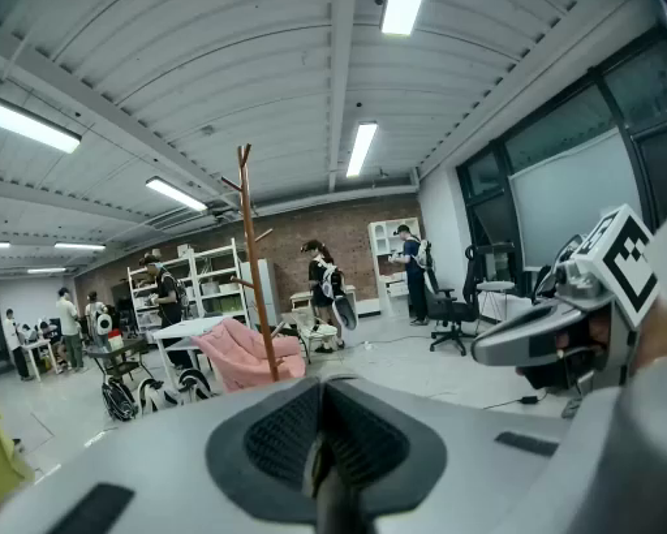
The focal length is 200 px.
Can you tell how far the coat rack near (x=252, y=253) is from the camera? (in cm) 67.8
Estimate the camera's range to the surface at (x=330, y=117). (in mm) 1832
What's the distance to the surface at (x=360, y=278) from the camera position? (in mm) 3927
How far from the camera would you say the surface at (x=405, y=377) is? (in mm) 1667
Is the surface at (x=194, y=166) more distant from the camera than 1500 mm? Yes
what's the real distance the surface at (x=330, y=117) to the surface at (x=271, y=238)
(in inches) 100.3
